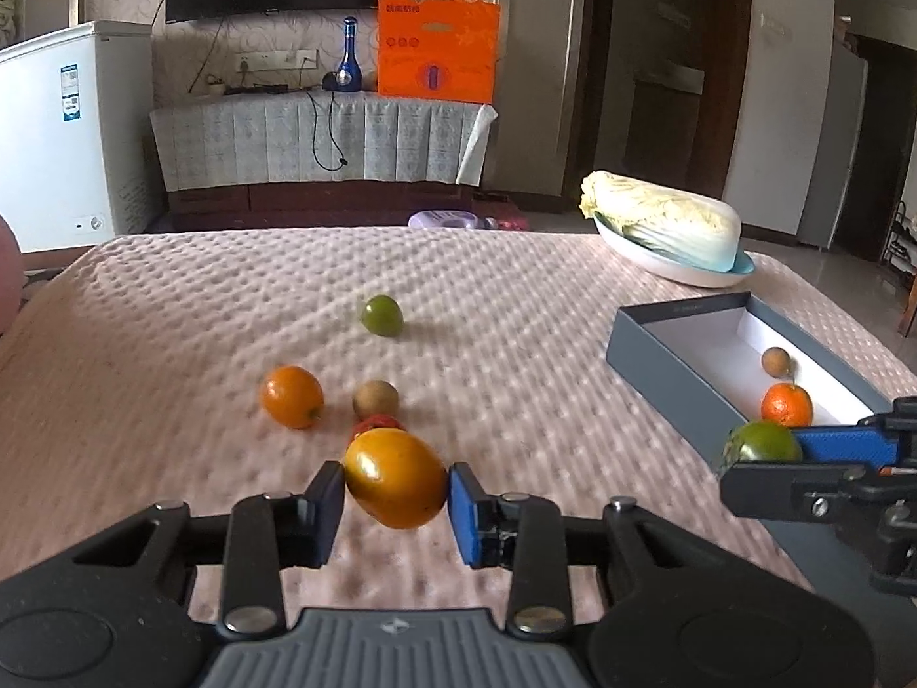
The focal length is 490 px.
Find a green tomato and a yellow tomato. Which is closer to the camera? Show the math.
Green tomato: at (381, 316), depth ≈ 32.9 cm
Yellow tomato: at (396, 476), depth ≈ 14.9 cm
Depths: 14.9 < 32.9
Closer: yellow tomato
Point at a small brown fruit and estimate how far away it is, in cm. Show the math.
Position in the image: (373, 399)
Opposite edges: (352, 401), (399, 396)
Size in pixels = √((399 − 352)² + (401 − 396)²) = 47 px
Real size ≈ 2.5 cm
Depth = focal length × real size / size in pixels = 490 × 2.5 / 47 = 26.1 cm
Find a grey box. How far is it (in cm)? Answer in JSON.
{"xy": [698, 405], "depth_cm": 24.1}
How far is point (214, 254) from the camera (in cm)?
43.8
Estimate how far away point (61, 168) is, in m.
1.29
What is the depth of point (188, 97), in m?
1.76
